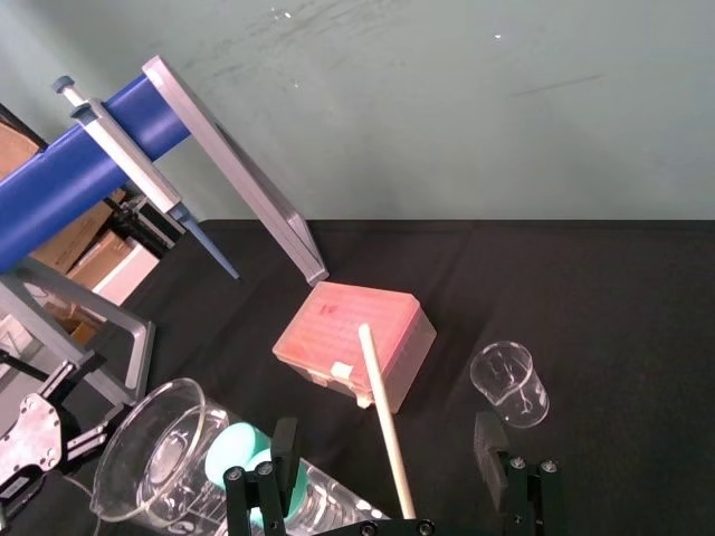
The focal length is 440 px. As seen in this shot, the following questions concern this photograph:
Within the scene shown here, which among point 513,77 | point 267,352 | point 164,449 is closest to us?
point 164,449

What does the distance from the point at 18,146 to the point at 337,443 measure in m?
1.720

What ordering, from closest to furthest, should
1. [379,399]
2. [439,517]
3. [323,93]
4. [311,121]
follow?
[379,399]
[439,517]
[323,93]
[311,121]

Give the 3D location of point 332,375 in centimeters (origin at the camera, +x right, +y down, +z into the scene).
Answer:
(-2.3, 7.8, 34.1)

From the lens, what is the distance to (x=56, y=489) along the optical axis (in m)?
0.519

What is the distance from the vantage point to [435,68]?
2.154 feet

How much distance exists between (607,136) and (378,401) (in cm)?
59.0

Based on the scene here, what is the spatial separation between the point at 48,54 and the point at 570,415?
1572mm

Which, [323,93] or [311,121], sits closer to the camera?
[323,93]

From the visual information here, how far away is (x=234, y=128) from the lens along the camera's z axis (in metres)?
1.063

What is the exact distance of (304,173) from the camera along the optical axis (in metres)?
1.067

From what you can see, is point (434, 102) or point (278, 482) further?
point (434, 102)

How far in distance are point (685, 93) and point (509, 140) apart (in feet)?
0.757

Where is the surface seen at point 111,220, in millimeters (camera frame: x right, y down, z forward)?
(-987, -215, 1720)

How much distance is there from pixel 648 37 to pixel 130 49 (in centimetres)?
104.0

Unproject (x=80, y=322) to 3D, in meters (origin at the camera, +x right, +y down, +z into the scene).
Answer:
(-1.412, 0.237, 2.193)

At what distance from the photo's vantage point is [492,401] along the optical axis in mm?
264

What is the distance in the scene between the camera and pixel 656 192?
2.075 feet

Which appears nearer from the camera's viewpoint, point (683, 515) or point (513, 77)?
point (683, 515)

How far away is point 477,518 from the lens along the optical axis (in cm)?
27.1

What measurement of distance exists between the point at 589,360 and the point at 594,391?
0.078 ft

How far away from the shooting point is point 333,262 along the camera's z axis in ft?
1.765

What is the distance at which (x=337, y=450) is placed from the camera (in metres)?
0.356
